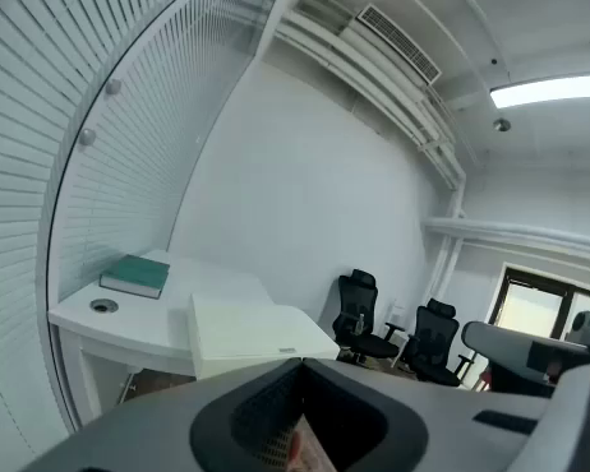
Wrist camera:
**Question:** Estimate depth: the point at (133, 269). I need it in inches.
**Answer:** Around 19.0 inches.

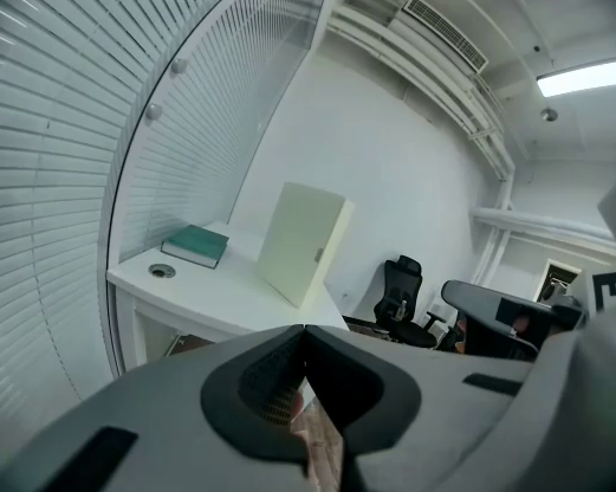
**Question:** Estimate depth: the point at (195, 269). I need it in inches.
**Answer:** Around 17.1 inches.

